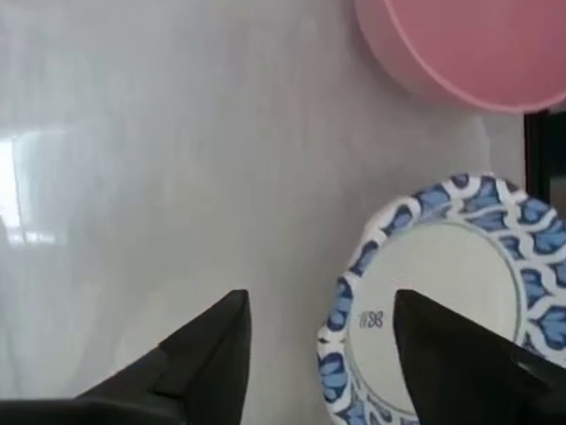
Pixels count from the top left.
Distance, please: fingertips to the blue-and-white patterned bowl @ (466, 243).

21.7 centimeters

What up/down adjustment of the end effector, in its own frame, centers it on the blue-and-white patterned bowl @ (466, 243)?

5.0 centimeters down

